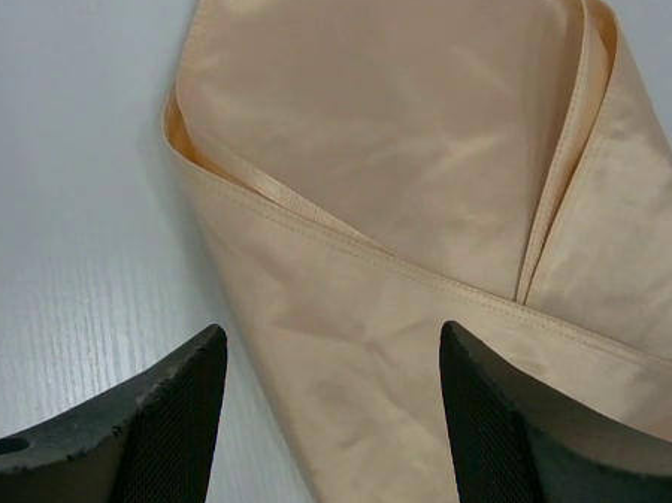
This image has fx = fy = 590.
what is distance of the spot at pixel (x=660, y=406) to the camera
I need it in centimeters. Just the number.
29
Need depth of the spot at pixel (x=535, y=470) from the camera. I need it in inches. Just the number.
3
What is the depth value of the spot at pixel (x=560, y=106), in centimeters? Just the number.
29
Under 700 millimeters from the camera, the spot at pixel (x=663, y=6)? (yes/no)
yes
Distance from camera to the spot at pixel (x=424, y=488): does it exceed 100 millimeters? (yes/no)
yes
